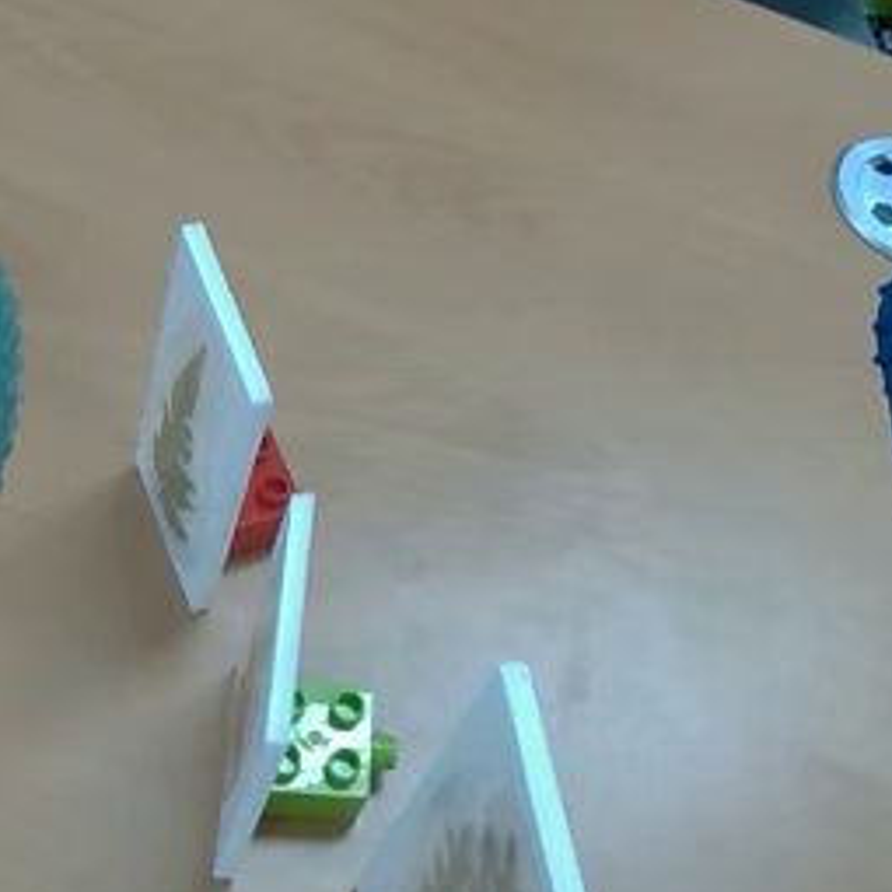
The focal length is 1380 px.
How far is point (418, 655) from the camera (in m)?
0.424
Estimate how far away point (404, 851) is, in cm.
33.0
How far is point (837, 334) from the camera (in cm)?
56.4
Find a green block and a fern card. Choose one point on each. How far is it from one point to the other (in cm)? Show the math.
Green block: pixel (334, 760), depth ≈ 37.8 cm
Fern card: pixel (201, 425), depth ≈ 37.1 cm
Difference across the image ≈ 10.0 cm
Depth difference = 37.8 - 37.1 = 0.7 cm
Distance = √(difference across the image² + depth difference²) = √(10.0² + 0.7²) = 10.0 cm
